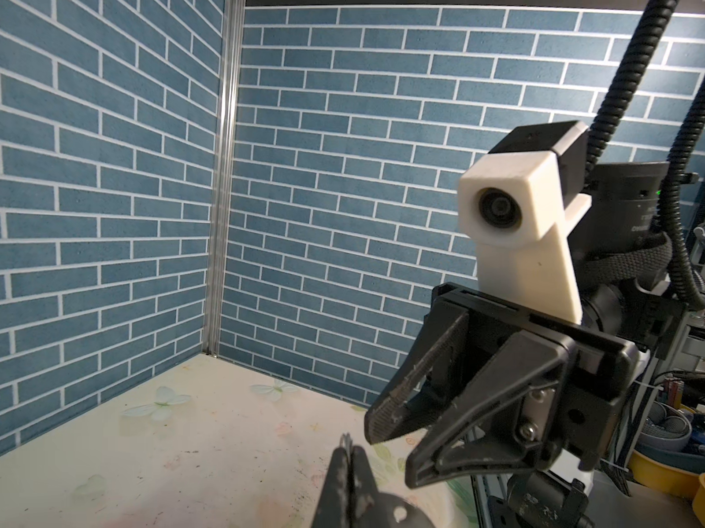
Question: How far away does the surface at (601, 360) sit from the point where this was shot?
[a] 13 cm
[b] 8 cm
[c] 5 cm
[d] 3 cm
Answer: [a] 13 cm

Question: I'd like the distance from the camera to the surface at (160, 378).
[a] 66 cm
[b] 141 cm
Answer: [a] 66 cm

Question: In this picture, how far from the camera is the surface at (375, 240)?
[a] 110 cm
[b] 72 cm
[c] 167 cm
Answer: [b] 72 cm

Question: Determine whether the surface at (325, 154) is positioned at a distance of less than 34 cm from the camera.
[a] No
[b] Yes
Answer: [a] No

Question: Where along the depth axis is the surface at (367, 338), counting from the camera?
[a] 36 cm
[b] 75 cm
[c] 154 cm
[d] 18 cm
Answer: [b] 75 cm

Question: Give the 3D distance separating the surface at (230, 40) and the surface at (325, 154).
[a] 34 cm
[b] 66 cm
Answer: [a] 34 cm

